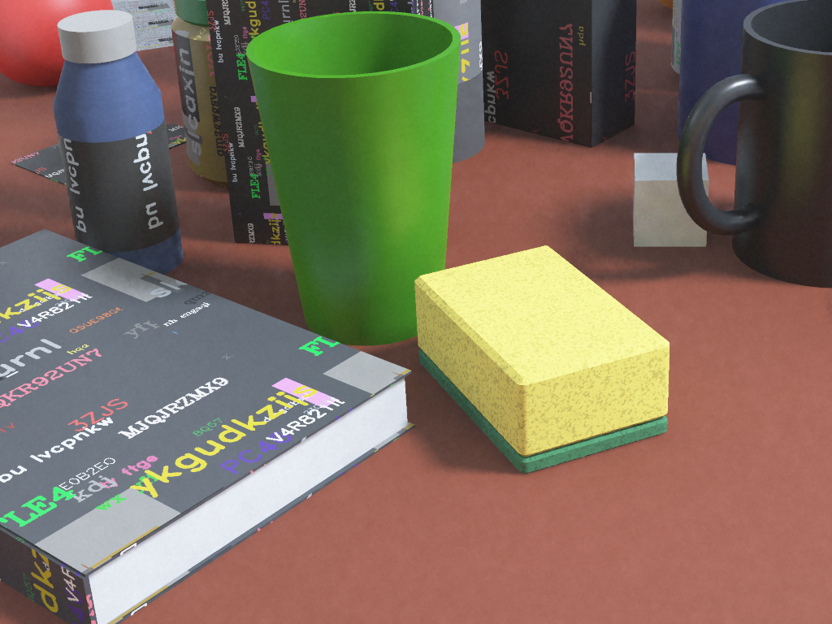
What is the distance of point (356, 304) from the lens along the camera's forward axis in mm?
566

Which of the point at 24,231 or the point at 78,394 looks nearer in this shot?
the point at 78,394

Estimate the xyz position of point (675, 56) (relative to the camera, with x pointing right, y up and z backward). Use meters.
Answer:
(0.142, 0.140, -0.817)

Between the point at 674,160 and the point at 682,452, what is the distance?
18.5cm

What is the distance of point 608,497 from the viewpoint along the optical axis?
0.479 meters

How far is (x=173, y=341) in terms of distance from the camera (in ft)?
1.768

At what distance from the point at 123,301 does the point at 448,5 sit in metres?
0.229

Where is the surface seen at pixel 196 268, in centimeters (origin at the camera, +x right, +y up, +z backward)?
(-9.5, 1.9, -64.5)

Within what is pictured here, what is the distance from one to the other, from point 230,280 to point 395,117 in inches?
5.53

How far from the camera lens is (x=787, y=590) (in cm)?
43.3

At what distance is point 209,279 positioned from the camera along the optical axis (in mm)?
635

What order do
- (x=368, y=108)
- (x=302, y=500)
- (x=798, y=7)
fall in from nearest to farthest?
(x=302, y=500)
(x=368, y=108)
(x=798, y=7)

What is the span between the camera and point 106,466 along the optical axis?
1.536 ft

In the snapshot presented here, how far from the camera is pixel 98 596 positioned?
0.429m

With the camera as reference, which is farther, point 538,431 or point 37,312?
point 37,312

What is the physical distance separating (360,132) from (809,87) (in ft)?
0.571

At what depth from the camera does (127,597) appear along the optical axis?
0.438 meters
